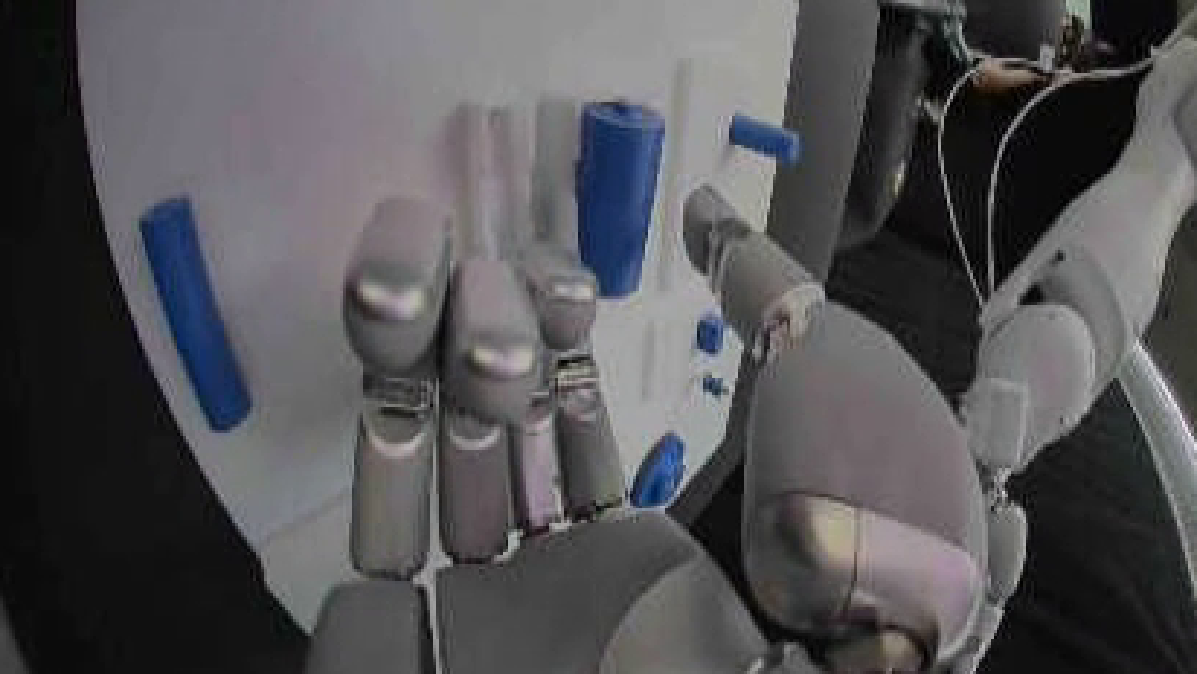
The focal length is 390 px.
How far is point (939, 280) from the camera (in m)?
2.26
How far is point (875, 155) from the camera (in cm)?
117.8
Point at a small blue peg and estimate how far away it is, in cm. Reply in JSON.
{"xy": [759, 135], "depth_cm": 21.1}
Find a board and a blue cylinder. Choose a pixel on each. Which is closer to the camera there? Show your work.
Board: at (384, 1), depth ≈ 8.3 cm
Blue cylinder: at (617, 190), depth ≈ 13.5 cm
Compare the depths: 8.3 < 13.5
Closer: board
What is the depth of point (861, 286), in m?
2.08
